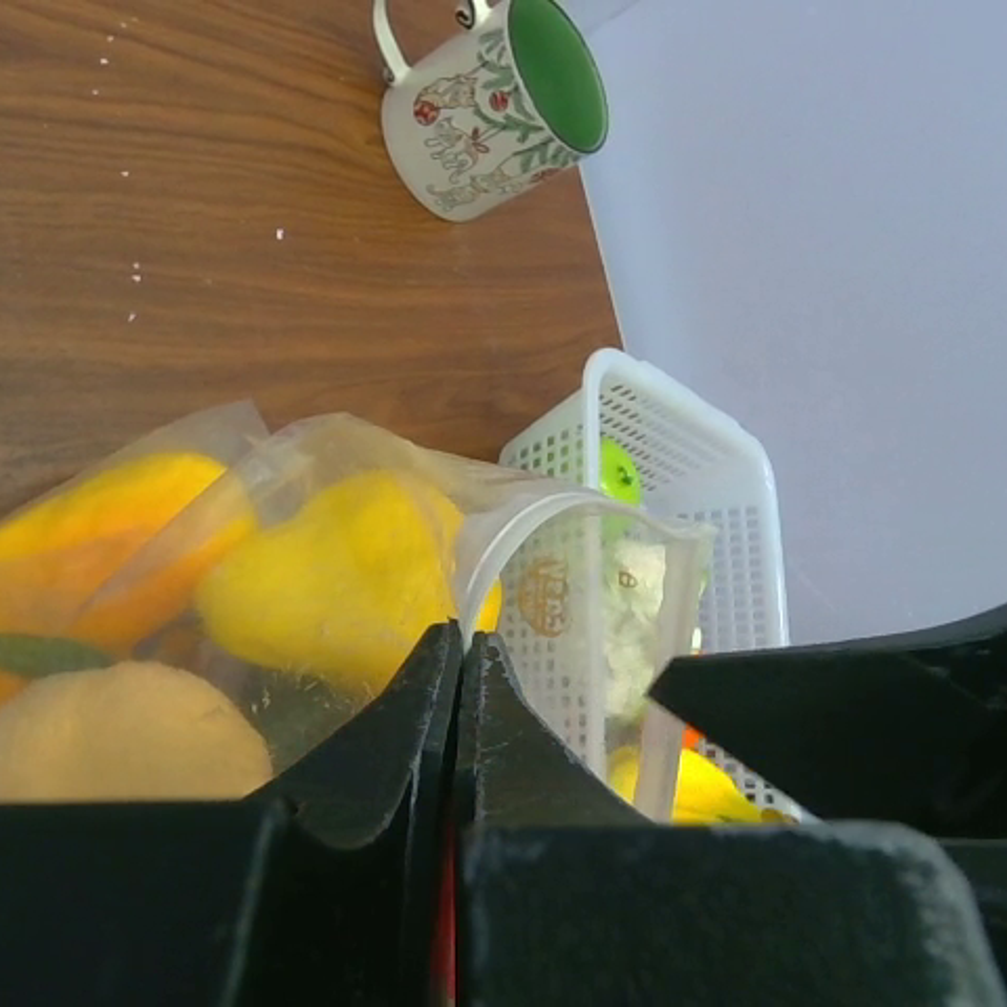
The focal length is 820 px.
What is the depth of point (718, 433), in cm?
60.3
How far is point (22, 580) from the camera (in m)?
0.246
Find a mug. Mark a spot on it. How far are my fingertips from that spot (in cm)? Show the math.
Where the fingertips would meet: at (465, 645), depth ≈ 14.8 cm
Mug: at (494, 114), depth ≈ 47.8 cm
Forward = object depth − fingertip depth = 47.8 − 14.8 = 33.0 cm
Right of the fingertips ≈ -0.2 cm
Down from the fingertips ≈ -25.7 cm
Distance = √(forward² + right² + down²) = √(33.0² + (-0.2)² + (-25.7)²) = 41.8 cm
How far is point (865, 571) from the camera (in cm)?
68.6
